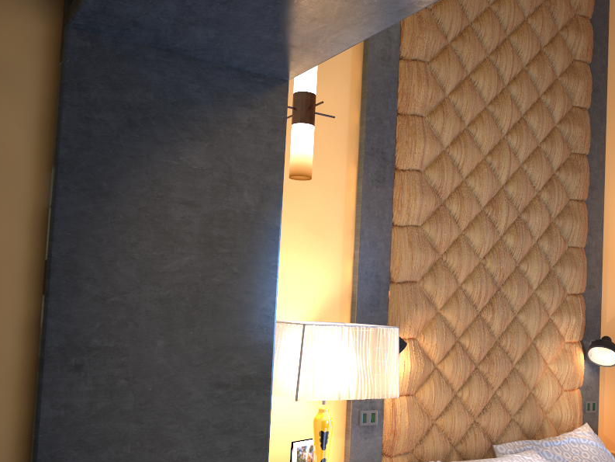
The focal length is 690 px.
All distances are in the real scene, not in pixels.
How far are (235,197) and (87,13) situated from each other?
552 millimetres

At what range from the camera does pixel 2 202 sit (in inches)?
61.5

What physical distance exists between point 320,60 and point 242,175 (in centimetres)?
35

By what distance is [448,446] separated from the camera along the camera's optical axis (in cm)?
359

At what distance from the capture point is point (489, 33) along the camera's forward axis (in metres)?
3.93

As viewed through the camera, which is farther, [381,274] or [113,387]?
[381,274]

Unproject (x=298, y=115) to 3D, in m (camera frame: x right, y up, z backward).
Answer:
(-0.03, 0.43, -2.57)

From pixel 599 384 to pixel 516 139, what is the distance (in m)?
1.67

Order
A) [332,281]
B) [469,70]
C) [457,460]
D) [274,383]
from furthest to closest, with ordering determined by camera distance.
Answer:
[469,70] > [457,460] > [332,281] > [274,383]

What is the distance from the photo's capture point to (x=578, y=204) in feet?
13.9

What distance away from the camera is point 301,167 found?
255 centimetres

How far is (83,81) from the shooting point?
1633 mm

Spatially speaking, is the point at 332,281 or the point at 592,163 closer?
the point at 332,281

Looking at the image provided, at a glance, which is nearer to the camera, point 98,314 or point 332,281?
point 98,314

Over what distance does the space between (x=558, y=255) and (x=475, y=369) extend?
36.6 inches

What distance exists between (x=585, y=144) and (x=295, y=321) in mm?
2364

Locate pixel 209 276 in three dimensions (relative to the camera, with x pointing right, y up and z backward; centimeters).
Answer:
(-25, -11, -175)

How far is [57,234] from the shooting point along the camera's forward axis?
1578 mm

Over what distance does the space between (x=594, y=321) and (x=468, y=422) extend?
4.05 ft

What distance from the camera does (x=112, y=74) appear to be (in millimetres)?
1669

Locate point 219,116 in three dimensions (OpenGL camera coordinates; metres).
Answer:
(-0.23, 0.30, -1.80)

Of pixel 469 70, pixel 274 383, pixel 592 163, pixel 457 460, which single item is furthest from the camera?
pixel 592 163

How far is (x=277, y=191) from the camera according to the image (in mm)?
1869
